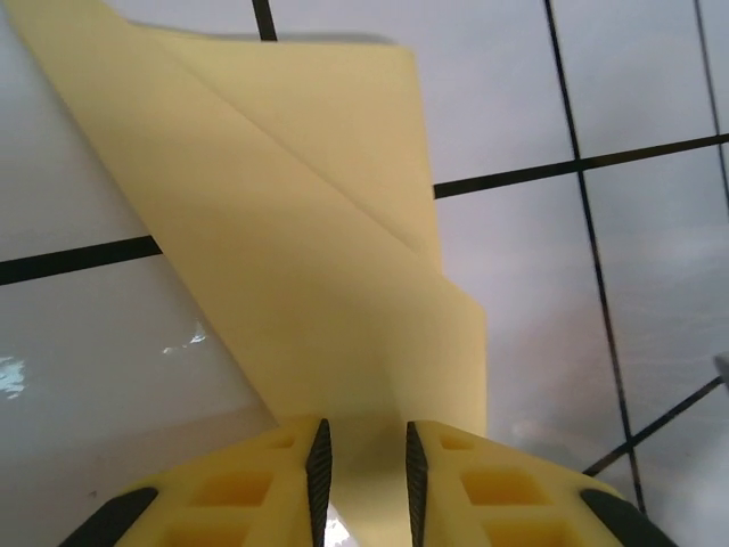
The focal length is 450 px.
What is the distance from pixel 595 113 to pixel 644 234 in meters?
0.05

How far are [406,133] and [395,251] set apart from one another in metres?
0.04

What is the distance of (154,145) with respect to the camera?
3.41 inches

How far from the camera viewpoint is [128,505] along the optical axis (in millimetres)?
61

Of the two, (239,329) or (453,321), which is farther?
(453,321)

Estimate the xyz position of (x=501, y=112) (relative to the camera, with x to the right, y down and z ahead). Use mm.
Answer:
(42, -49, 135)

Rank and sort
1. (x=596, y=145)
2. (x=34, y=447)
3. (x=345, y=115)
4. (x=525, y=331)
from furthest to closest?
(x=596, y=145)
(x=525, y=331)
(x=345, y=115)
(x=34, y=447)

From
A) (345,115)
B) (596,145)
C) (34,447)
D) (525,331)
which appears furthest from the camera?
(596,145)

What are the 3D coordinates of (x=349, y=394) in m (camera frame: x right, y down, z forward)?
(-0.003, 0.025, 0.095)

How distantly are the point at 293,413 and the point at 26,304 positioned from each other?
0.05 metres

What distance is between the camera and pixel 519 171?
0.14 meters

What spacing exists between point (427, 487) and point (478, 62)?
0.12m

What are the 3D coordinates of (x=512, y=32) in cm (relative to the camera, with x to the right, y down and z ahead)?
(4.6, -7.5, 13.8)

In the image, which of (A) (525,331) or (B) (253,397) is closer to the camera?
(B) (253,397)

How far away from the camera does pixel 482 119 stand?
0.13 m

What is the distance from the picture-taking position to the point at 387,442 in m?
0.10

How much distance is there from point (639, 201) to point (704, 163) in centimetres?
5.3

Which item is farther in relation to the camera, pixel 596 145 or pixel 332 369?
pixel 596 145

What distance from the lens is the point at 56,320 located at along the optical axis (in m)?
0.08

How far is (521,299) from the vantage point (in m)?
0.14

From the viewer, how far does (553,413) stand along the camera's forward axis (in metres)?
0.14

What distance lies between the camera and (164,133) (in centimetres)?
8.7

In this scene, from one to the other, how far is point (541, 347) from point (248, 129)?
10.6 cm
